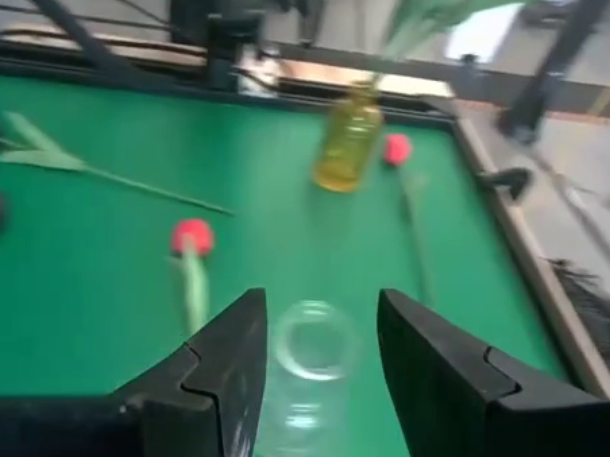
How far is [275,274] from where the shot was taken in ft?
1.44

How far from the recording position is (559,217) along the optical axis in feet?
6.83

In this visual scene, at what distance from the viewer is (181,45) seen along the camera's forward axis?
72.5 centimetres

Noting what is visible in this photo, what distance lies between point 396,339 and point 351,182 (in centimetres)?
46.0

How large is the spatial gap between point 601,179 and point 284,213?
2.49m

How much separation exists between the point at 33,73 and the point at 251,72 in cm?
31.0

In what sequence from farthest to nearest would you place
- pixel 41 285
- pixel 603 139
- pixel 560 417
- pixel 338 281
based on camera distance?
pixel 603 139 → pixel 338 281 → pixel 41 285 → pixel 560 417

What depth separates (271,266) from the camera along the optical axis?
0.44 metres

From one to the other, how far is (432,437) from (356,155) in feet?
1.50

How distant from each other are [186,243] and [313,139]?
282mm

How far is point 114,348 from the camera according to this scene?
0.35 m

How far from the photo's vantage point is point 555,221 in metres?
2.06

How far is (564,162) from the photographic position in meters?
2.46

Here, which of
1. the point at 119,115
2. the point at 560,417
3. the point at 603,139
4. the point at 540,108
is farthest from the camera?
the point at 603,139

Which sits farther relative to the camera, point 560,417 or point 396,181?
point 396,181

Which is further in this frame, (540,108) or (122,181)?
(540,108)

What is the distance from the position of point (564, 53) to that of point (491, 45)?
3.104 feet

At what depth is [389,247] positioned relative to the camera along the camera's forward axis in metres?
0.50

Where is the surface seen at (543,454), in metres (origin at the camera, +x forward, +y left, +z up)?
(0.049, -0.027, -0.025)

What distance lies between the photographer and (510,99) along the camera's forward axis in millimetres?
2901

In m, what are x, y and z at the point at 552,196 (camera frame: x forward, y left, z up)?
(2.198, -1.212, 0.158)

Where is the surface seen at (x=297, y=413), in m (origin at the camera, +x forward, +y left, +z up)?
(0.265, 0.005, -0.113)
